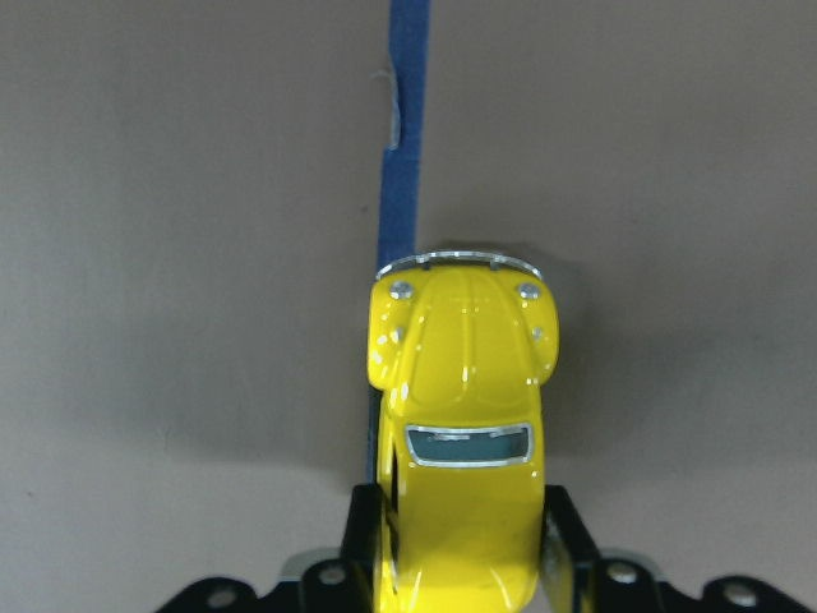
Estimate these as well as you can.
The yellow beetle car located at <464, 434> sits 0.040 meters from the gripper's fingertips.
